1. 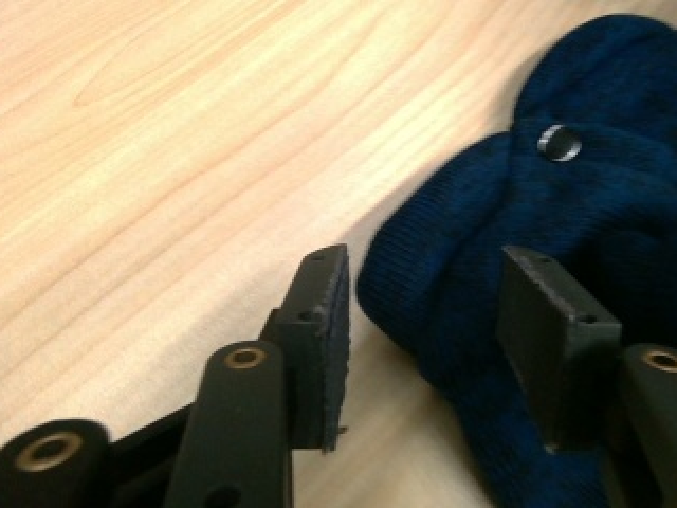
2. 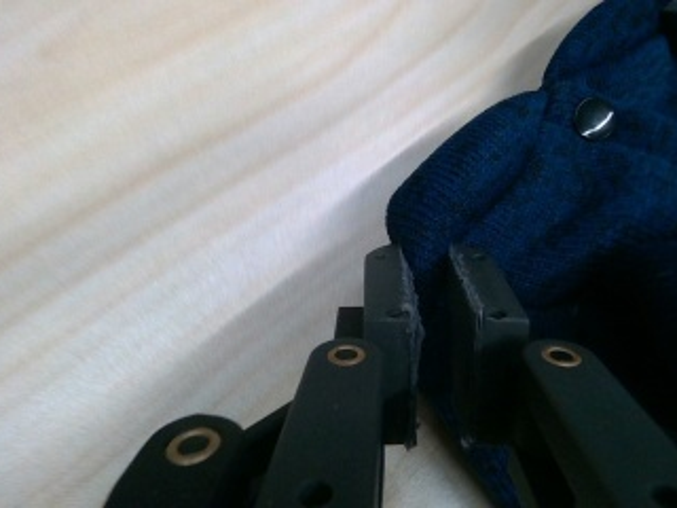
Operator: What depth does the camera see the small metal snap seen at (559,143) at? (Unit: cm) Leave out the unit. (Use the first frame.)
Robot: 14.3
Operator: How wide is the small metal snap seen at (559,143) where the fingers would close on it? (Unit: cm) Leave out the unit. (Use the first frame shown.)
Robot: 1.3
